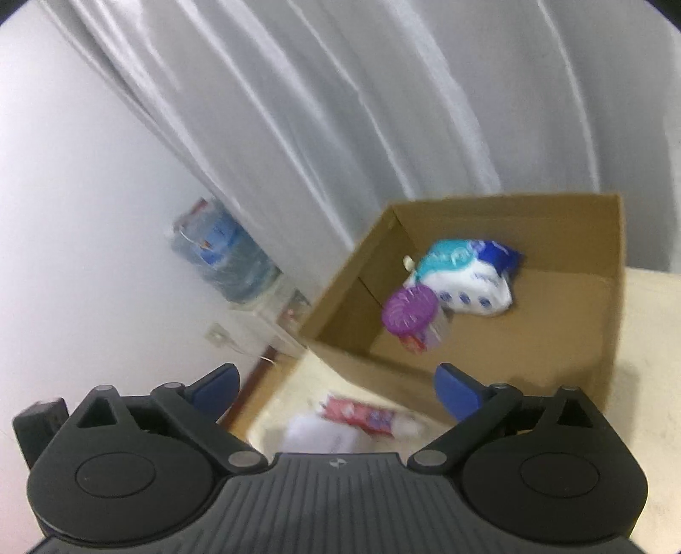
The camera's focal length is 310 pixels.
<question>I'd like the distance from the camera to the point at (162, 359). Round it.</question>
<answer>roughly 109cm</answer>
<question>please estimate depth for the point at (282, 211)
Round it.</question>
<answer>roughly 71cm</answer>
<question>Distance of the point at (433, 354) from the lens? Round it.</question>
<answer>roughly 34cm</answer>
